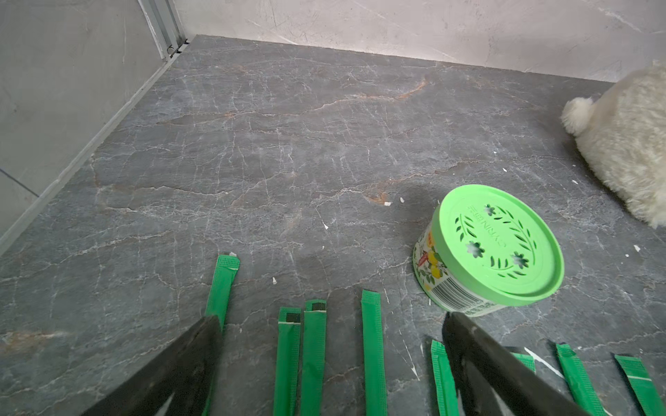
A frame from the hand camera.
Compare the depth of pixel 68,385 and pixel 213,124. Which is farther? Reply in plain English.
Of pixel 68,385 and pixel 213,124, the one farther from the camera is pixel 213,124.
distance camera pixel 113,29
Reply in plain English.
In camera coordinates, pixel 113,29 has a depth of 11.7 inches.
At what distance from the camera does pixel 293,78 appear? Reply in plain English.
Pixel 293,78 is at a depth of 12.0 inches.
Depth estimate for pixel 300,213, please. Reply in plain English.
The camera is separated from pixel 300,213 by 7.4 inches.
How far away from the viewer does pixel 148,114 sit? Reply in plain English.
The distance from the camera to pixel 148,114 is 9.5 inches.
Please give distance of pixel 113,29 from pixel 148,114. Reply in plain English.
The distance of pixel 113,29 from pixel 148,114 is about 6.3 inches.
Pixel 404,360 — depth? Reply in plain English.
The z-distance from the camera to pixel 404,360 is 5.4 inches.
